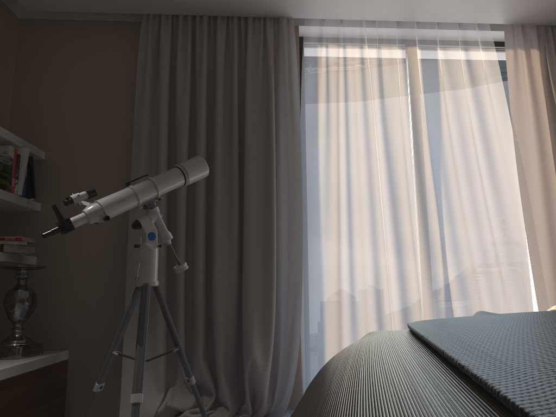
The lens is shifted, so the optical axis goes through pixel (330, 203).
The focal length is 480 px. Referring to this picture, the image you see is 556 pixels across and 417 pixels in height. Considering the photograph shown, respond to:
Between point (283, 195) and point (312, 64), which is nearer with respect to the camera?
point (283, 195)

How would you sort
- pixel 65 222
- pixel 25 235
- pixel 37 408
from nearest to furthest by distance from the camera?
pixel 65 222
pixel 37 408
pixel 25 235

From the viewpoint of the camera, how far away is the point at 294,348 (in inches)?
109

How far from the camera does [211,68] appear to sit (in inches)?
123

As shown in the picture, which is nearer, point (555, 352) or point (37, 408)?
point (555, 352)

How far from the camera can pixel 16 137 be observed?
8.76ft

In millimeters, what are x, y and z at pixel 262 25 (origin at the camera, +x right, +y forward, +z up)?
(-452, 3181, 1185)

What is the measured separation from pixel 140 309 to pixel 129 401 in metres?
0.78

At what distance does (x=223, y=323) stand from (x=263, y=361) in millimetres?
308

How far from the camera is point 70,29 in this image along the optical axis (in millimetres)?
3152

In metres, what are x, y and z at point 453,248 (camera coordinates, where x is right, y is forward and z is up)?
(0.80, 3.10, -0.29)

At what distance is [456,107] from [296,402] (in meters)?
2.17

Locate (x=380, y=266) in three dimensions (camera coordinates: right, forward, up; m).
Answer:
(0.31, 2.96, -0.39)

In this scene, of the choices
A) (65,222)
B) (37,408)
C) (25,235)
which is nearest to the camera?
(65,222)

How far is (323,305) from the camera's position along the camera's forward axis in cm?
291

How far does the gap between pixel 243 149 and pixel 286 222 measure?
1.86 ft

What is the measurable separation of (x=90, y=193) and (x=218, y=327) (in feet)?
3.28

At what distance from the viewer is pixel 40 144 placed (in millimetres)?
2999

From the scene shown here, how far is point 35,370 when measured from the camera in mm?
2418

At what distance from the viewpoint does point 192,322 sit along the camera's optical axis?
9.03ft

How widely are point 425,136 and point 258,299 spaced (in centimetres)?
150

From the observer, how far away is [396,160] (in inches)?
122
